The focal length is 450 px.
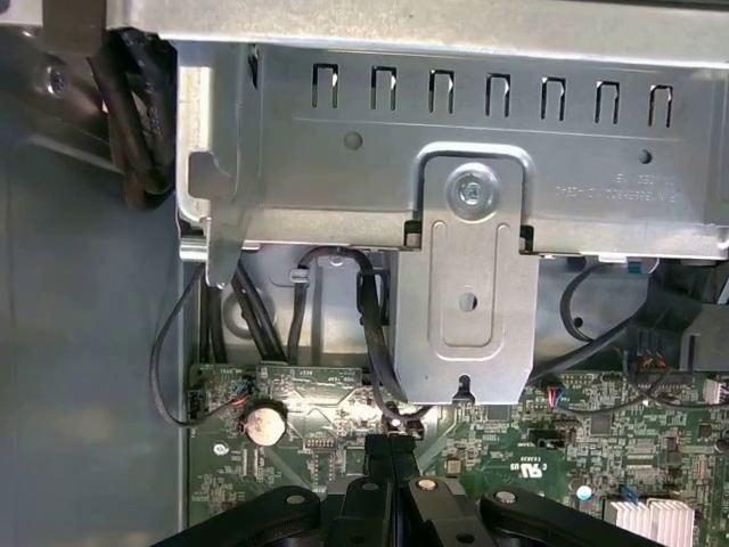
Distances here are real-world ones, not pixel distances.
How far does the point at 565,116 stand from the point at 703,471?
0.745 ft

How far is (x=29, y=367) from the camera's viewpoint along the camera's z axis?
0.375ft

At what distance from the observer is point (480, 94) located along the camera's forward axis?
0.15m

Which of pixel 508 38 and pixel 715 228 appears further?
pixel 715 228

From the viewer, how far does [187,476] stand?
0.771 ft

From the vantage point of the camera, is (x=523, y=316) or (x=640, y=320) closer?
(x=523, y=316)

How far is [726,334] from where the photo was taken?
16.6cm

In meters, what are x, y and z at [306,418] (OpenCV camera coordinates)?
(-0.029, 0.073, 0.236)

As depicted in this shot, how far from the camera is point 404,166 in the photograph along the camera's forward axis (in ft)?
0.49

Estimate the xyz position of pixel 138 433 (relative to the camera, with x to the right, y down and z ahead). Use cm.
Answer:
(-8.9, 6.2, 17.9)

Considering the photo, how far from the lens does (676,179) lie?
155 mm

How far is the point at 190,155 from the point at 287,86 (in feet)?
0.23

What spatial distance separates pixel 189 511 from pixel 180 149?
21.8 cm

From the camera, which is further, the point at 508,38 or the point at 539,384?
the point at 539,384

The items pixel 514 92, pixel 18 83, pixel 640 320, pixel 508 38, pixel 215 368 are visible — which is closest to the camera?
pixel 508 38

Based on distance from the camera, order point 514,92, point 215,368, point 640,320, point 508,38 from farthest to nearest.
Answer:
point 215,368 > point 640,320 > point 514,92 > point 508,38

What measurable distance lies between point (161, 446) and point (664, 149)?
235mm

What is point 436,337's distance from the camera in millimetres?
153

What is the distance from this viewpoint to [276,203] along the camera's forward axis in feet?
0.48

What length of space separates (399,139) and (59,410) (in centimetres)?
13.0

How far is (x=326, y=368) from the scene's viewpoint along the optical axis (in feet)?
0.77

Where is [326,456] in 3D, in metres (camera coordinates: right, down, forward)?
(-0.019, 0.094, 0.238)

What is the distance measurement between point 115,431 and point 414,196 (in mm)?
134
